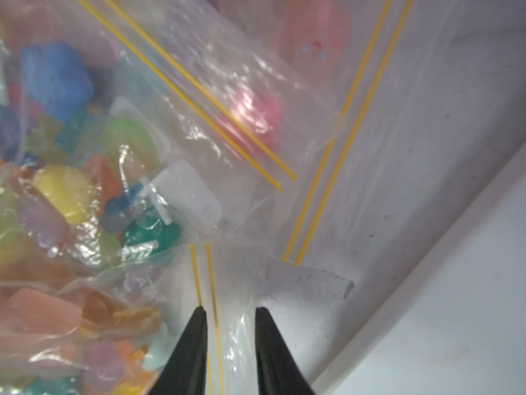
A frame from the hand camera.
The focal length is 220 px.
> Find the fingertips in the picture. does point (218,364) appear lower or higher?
Lower.
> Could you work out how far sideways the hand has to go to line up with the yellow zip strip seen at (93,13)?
41 millimeters to the left.
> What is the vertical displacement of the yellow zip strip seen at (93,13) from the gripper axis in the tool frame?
103 millimeters up.
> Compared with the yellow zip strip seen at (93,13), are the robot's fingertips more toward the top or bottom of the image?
Bottom.
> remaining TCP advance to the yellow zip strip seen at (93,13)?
16 millimeters.
